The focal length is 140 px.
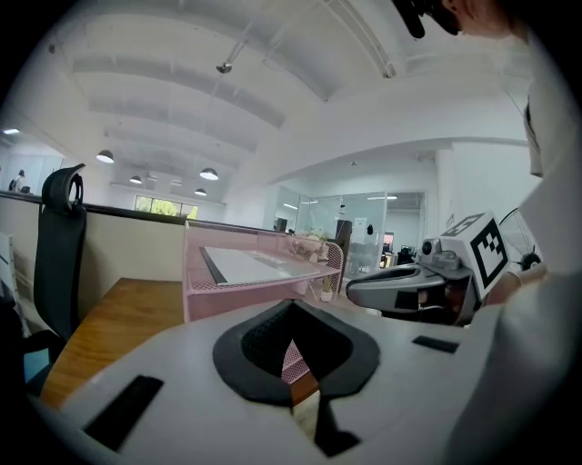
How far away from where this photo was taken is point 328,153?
6.171 feet

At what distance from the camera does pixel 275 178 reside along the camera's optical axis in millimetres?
2970

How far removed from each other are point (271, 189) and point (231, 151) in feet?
7.088

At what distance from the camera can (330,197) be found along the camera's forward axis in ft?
13.543

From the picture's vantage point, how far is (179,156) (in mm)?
3834

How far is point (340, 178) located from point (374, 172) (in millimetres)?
940

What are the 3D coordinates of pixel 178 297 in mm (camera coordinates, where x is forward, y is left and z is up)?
(404, 430, -251)

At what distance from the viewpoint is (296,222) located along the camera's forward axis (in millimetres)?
4485

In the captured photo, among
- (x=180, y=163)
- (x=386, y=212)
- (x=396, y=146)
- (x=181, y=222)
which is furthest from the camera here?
(x=180, y=163)

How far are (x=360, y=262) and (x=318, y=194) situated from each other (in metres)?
2.387

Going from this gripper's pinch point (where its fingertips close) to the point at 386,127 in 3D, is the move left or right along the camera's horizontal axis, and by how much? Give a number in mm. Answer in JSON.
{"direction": "right", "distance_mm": 1120}

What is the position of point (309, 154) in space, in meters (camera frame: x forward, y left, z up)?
(2.185, -0.298, 1.326)

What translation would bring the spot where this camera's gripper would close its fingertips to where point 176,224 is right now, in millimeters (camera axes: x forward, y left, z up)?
(384, 509, 82)

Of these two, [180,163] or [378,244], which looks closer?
[378,244]

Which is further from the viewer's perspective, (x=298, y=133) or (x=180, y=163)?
(x=180, y=163)

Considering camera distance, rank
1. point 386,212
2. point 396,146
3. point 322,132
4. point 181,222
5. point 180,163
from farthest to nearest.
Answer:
1. point 180,163
2. point 386,212
3. point 322,132
4. point 396,146
5. point 181,222

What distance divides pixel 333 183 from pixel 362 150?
2467 mm

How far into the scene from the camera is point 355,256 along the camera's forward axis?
3400 millimetres

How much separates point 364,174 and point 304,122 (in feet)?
6.502

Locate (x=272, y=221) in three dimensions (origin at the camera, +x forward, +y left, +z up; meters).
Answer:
(3.680, 0.541, 0.279)

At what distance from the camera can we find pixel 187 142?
10.693ft

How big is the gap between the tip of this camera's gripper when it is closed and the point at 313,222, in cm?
451.1

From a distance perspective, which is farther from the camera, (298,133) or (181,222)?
(298,133)

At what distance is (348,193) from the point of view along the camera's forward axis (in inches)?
140.32

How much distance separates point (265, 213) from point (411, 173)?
370.7 centimetres

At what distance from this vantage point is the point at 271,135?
3.279 meters

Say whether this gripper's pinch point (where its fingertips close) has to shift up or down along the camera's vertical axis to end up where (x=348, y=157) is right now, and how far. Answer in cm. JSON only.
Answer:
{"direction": "up", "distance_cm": 108.2}
